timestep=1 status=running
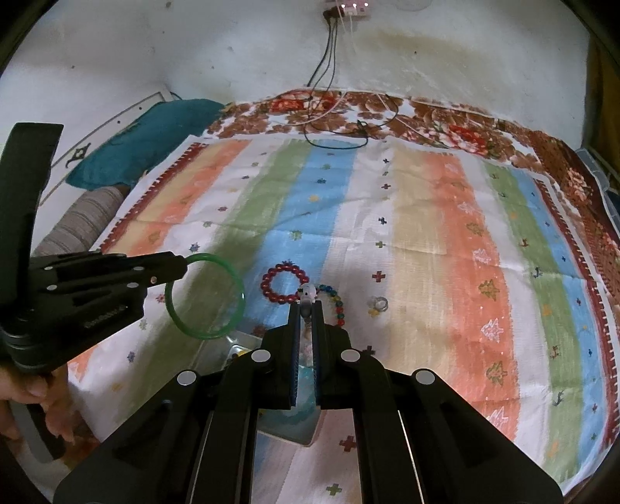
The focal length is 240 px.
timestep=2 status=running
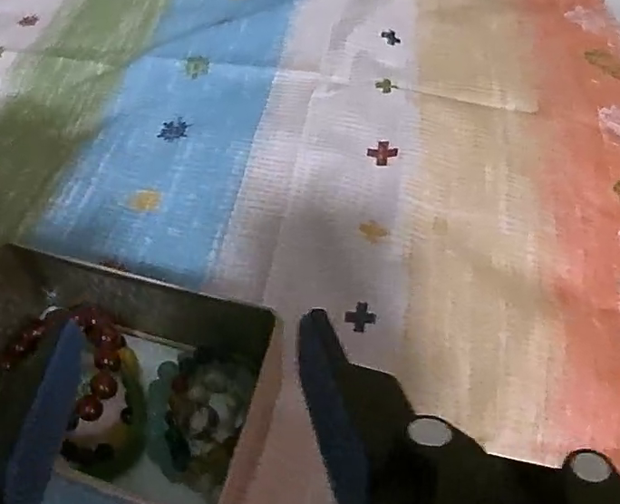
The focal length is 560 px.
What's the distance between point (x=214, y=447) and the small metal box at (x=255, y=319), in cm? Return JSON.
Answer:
{"answer_cm": 7.1}
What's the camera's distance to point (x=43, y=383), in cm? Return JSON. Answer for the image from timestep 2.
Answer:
{"answer_cm": 9.2}
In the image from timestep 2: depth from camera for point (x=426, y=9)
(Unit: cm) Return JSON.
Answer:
{"answer_cm": 43.5}
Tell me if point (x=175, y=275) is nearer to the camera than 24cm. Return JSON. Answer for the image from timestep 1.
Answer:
{"answer": true}
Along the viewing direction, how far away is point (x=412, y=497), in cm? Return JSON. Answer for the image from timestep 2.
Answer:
{"answer_cm": 7.8}
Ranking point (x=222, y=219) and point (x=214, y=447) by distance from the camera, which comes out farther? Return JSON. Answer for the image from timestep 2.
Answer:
{"answer": "point (x=222, y=219)"}
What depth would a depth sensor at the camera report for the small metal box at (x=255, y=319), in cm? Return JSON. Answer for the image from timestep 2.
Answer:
{"answer_cm": 23.7}
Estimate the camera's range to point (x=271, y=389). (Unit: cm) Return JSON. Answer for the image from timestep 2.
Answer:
{"answer_cm": 24.9}
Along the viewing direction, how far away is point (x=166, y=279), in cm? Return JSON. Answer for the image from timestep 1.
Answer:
{"answer_cm": 14.4}
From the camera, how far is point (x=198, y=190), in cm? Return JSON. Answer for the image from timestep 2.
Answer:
{"answer_cm": 34.1}
